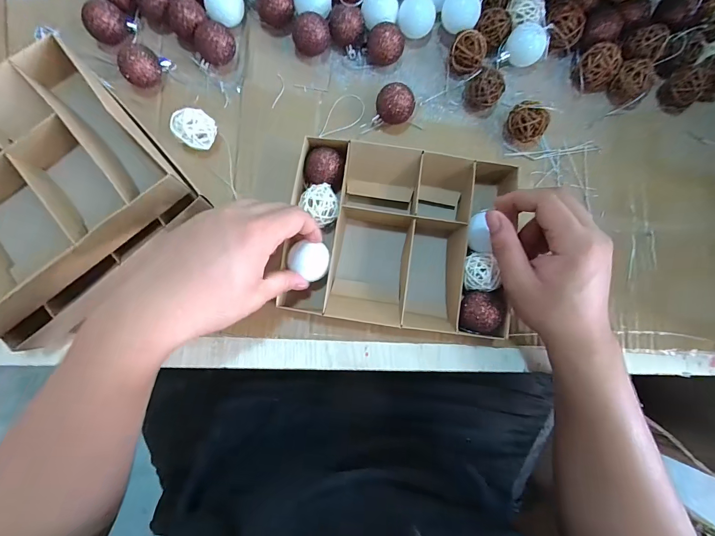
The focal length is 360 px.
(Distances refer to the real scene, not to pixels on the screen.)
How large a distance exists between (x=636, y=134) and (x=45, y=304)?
1.982 ft

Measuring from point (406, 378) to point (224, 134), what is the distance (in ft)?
1.208

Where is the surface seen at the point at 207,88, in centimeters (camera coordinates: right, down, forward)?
(-15.8, -19.0, 37.9)

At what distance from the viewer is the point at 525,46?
36.5 cm

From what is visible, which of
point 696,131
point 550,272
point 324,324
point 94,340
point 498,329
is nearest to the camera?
point 94,340

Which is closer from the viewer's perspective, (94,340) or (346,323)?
(94,340)

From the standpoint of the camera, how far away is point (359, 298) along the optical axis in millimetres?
363

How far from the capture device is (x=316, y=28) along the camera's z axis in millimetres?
358

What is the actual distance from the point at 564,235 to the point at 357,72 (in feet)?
0.885

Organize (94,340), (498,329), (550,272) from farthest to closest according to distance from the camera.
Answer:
(498,329)
(550,272)
(94,340)

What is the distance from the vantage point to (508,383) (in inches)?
19.47

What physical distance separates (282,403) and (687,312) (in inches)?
18.31

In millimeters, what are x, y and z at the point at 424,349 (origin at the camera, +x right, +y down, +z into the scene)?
(67, 81, 358)

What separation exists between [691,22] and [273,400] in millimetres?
633

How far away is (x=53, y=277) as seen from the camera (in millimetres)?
295

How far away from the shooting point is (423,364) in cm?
35.9

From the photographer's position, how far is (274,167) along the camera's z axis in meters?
0.375

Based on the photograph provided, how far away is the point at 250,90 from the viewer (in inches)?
14.87

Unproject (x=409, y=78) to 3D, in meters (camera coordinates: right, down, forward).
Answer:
(0.056, -0.205, 0.388)

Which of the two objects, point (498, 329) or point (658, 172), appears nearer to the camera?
point (498, 329)

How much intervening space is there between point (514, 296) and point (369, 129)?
0.221 metres

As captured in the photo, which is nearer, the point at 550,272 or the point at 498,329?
the point at 550,272

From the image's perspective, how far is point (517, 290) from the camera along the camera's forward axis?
291 mm
